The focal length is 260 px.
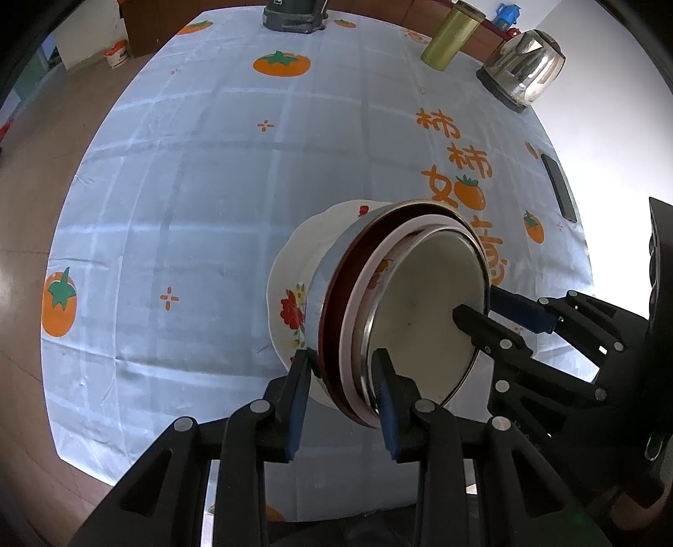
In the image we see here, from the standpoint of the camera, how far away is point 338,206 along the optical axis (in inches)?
8.01

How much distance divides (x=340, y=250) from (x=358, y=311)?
25mm

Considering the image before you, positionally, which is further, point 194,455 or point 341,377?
point 341,377

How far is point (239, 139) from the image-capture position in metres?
0.242

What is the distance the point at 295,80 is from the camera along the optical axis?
0.902 feet

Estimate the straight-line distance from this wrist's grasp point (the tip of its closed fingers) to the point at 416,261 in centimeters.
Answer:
7.2

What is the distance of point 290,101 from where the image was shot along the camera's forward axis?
26.6 centimetres

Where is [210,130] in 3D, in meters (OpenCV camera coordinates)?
(-0.153, -0.190, 0.236)

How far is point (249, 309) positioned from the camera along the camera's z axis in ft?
0.715

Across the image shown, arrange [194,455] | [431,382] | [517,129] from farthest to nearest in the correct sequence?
[517,129], [431,382], [194,455]

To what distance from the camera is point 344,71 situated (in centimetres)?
29.8

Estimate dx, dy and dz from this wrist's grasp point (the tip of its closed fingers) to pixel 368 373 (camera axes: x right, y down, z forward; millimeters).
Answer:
(12, 0, -27)

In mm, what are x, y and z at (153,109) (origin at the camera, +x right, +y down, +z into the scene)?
(-261, -253, 223)

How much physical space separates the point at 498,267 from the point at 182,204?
0.377m

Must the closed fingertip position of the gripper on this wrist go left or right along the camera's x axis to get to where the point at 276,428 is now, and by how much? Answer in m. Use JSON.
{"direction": "left", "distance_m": 0.019}

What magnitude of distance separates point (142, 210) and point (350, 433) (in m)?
0.310

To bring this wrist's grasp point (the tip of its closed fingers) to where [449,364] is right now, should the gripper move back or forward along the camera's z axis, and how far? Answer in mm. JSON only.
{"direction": "forward", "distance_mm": 20}

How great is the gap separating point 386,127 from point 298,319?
27.1cm

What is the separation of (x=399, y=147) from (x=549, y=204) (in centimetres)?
34.3

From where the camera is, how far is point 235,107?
0.814 feet

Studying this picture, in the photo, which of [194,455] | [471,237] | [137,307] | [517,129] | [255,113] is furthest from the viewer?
[517,129]

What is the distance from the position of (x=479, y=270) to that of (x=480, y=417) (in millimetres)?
216

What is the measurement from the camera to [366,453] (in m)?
0.218

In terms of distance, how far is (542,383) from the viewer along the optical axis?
0.087 metres

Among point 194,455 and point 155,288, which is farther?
point 155,288

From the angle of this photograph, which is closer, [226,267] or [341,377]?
[341,377]

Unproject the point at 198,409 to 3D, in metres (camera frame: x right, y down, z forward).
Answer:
(-0.128, 0.109, 0.191)
